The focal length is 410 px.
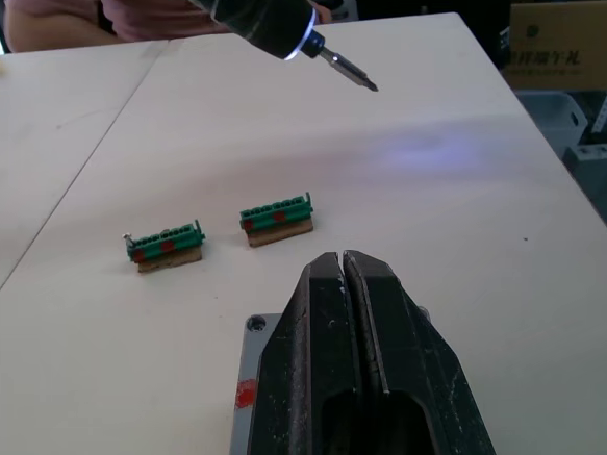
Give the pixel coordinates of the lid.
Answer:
(253, 355)

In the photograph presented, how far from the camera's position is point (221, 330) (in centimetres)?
22.8

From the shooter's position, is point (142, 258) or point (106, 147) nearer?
point (142, 258)

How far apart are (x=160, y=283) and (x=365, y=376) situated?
221 mm

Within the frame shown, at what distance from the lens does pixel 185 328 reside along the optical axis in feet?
0.76

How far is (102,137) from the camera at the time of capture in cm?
40.3

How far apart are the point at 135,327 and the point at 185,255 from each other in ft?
0.18

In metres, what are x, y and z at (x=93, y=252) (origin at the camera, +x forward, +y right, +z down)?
(0.284, -0.147, 0.017)

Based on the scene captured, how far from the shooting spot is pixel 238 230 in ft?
0.94

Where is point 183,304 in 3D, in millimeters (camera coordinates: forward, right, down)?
(244, -72, 46)

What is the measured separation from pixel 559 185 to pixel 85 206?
35.6 cm

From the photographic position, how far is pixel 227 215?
0.30m

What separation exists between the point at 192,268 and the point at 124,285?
44 millimetres

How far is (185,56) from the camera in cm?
54.8

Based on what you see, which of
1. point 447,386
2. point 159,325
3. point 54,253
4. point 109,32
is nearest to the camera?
point 447,386

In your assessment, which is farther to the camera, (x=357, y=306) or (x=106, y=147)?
(x=106, y=147)

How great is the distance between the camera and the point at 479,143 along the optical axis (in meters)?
0.33

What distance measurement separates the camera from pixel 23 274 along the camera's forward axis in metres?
0.28
